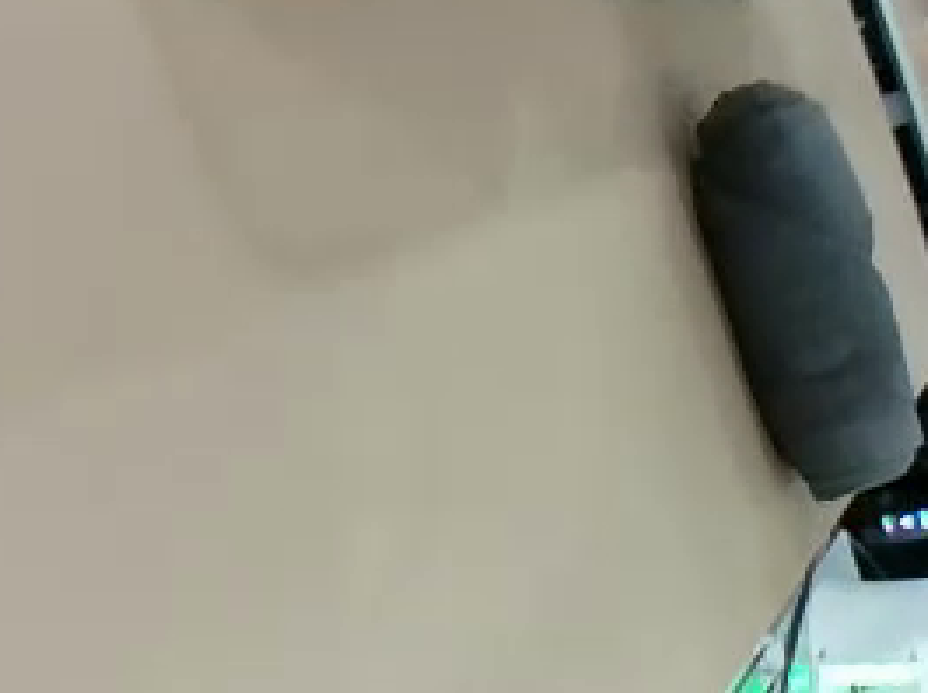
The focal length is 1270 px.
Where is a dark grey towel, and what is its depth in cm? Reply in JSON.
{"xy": [810, 285], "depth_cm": 60.8}
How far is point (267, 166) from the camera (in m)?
0.350
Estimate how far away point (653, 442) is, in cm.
53.2
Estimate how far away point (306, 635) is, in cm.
32.8
